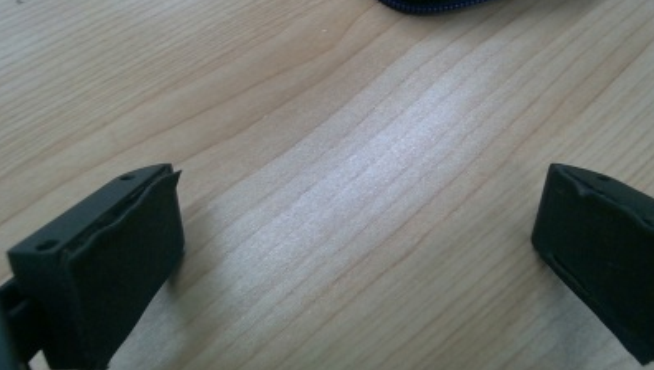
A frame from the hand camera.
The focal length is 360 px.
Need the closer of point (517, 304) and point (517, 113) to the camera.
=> point (517, 304)
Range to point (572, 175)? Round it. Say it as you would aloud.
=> seven centimetres
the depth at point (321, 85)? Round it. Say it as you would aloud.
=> twelve centimetres
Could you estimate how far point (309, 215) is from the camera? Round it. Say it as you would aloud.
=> ten centimetres
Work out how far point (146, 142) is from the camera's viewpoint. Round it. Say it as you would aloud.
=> eleven centimetres
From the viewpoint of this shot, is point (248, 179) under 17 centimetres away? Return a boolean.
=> true
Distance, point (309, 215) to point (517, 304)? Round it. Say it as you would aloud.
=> six centimetres
